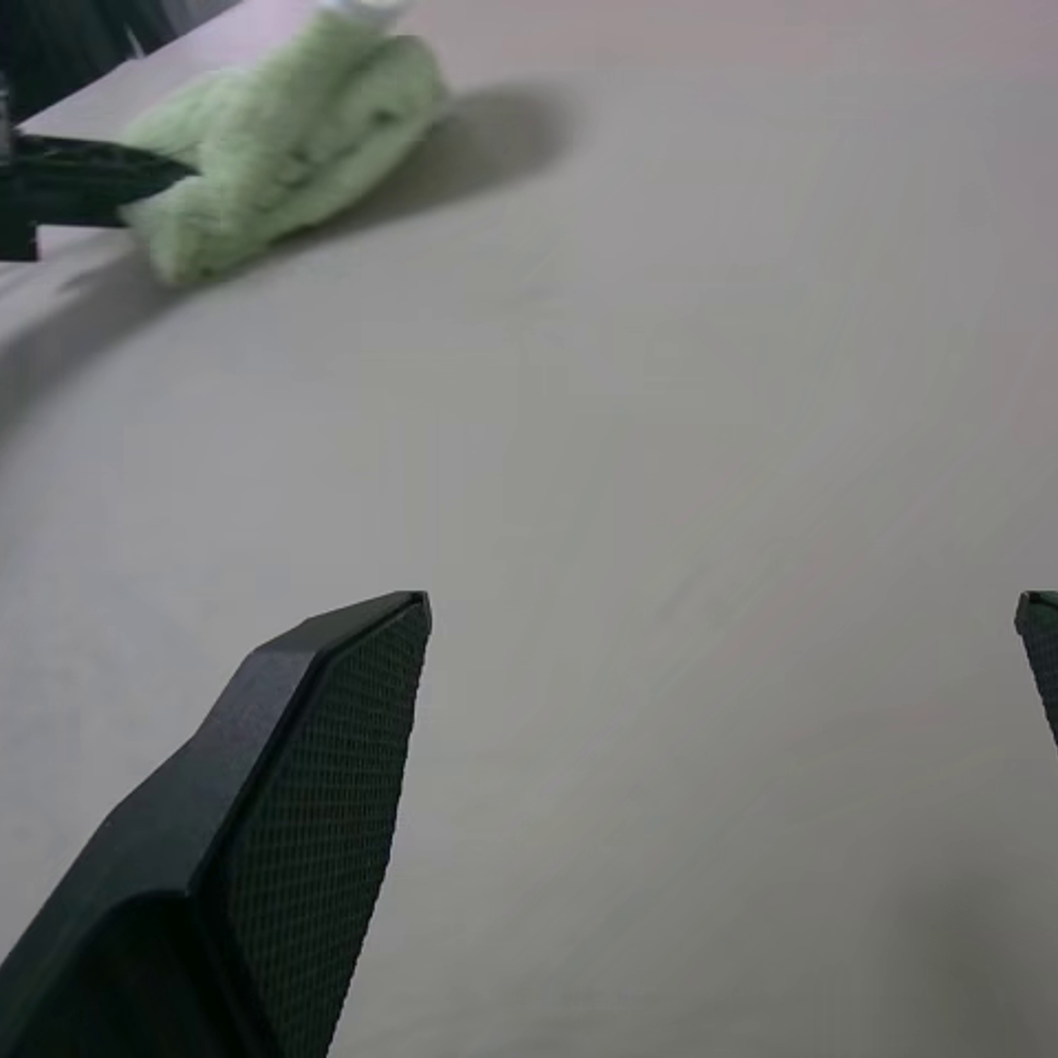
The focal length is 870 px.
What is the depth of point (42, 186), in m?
0.335
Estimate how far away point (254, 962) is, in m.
0.060
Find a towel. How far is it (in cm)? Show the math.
Pixel: (289, 137)
Edge pixels: (131, 229), (431, 48)
Span in the image = √((431 - 131)² + (229 - 48)²) = 350 px
Physical span ≈ 14.1 cm
Distance = focal length · physical span / span in the image = 870 · 14.1 / 350 = 35.0 cm
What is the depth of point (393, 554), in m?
0.221
